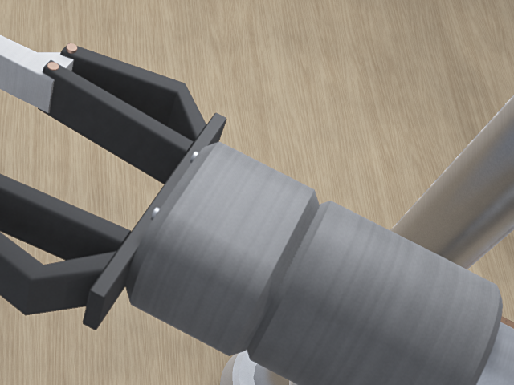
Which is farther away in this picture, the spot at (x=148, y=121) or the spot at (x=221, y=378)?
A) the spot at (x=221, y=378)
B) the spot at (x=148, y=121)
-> A) the spot at (x=221, y=378)
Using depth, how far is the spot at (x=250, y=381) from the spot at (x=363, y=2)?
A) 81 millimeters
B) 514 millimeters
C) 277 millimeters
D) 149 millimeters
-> B) 514 millimeters
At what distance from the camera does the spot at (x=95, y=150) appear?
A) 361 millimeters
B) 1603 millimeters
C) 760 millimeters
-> C) 760 millimeters
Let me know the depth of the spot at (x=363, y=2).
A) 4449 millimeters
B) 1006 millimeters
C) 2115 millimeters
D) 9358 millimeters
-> B) 1006 millimeters
